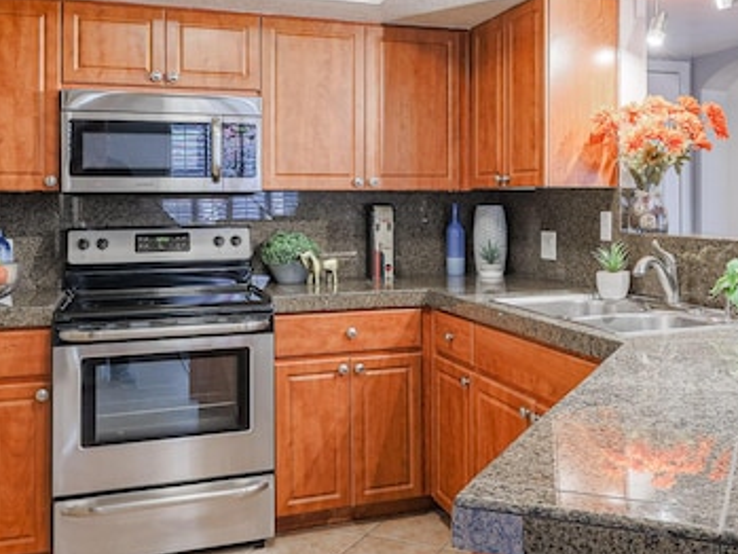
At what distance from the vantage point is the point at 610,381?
150 cm

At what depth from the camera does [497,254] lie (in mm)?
3446

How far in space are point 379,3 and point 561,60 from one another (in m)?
0.74

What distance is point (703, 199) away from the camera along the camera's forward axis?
9.77ft

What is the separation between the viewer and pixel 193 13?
310cm

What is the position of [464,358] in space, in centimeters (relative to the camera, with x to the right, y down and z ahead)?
(34, 29, 281)

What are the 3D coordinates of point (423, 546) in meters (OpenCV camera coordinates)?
(0.20, 0.97, 2.90)

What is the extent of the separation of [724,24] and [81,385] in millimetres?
2621

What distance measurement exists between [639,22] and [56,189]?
7.46 feet

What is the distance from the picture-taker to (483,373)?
8.76 feet

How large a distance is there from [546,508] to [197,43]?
2.65 meters

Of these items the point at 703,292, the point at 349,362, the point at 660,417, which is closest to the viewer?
the point at 660,417

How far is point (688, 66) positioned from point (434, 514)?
6.79 feet

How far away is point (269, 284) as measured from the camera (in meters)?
3.43

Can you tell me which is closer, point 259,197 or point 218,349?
point 218,349

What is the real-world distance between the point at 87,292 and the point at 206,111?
83cm

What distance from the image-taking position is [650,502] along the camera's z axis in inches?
35.5

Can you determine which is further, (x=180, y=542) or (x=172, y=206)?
(x=172, y=206)

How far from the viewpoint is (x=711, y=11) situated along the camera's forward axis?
274 centimetres

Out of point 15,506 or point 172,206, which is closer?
point 15,506

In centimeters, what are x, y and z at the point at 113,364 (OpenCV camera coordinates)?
(-86, 29, 278)

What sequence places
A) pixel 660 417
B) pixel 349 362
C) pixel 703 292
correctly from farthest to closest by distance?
pixel 349 362, pixel 703 292, pixel 660 417

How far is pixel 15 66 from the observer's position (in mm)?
2969
